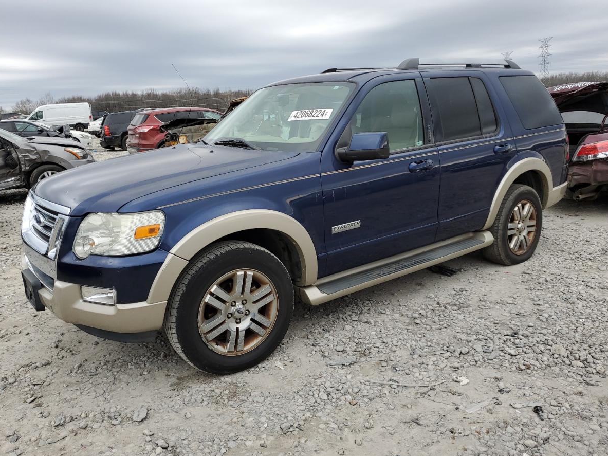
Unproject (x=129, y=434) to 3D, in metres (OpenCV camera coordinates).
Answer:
(-0.92, 1.09, 2.62)

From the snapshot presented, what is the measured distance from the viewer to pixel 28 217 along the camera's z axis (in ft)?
11.0

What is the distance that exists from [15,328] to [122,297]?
5.94 ft

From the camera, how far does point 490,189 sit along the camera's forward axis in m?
4.37

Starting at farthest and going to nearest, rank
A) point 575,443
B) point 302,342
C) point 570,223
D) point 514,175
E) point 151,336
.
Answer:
1. point 570,223
2. point 514,175
3. point 302,342
4. point 151,336
5. point 575,443

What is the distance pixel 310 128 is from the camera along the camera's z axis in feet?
11.5

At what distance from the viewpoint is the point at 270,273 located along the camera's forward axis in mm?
3085

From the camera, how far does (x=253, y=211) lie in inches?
117

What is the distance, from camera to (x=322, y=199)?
3.26m

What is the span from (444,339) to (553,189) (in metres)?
2.47

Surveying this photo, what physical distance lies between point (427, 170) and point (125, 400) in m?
2.65

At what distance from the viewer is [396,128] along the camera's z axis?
149 inches

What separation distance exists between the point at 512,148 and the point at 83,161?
309 inches

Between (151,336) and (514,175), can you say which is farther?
(514,175)

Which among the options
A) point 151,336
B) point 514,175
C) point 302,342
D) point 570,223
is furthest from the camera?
point 570,223

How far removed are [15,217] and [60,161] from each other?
1.59 m

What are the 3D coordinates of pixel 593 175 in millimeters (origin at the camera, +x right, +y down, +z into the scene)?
(3744, -678, 6369)

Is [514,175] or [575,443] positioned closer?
[575,443]

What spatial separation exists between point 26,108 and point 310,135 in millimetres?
57835

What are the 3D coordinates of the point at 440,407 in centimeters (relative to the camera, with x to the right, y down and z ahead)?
(75, 99, 273)

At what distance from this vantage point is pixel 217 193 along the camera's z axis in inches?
114

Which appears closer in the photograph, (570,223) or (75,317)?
(75,317)

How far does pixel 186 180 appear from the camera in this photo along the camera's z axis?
9.57ft
